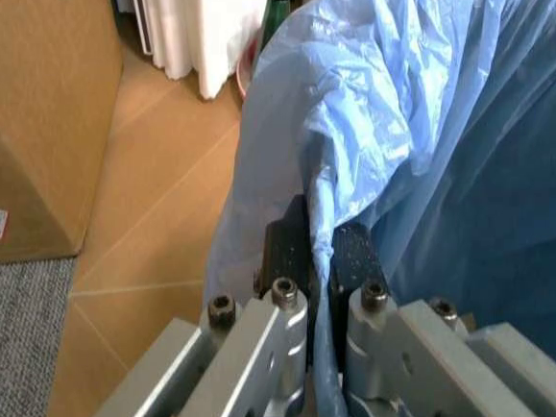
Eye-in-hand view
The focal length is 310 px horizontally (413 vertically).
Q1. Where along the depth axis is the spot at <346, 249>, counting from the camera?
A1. 10.3 cm

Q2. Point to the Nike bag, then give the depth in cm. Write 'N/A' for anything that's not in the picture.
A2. N/A

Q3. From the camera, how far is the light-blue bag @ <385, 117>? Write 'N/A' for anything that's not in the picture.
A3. 11.6 cm

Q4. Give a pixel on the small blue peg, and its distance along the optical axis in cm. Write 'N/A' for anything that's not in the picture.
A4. N/A

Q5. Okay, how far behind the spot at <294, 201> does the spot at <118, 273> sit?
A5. 31.3 cm

